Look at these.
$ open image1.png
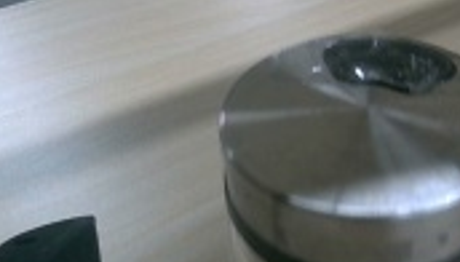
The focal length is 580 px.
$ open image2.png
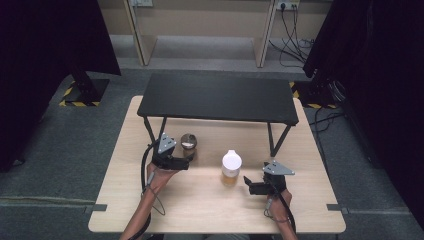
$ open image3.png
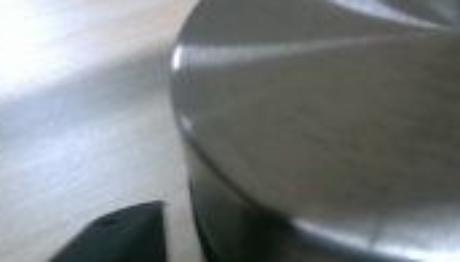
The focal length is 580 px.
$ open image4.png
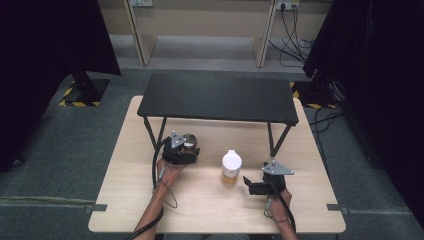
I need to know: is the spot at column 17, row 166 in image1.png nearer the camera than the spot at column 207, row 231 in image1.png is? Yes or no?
no
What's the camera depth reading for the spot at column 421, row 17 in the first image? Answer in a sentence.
The spot at column 421, row 17 in the first image is at a depth of 34.1 cm.
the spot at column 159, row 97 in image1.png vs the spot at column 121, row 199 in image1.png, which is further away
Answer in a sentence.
Of the spot at column 159, row 97 in image1.png and the spot at column 121, row 199 in image1.png, the one sitting further away is the spot at column 159, row 97 in image1.png.
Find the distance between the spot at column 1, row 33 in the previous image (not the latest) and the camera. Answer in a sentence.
Measured from the camera, the spot at column 1, row 33 in the previous image (not the latest) is 27.7 cm away.
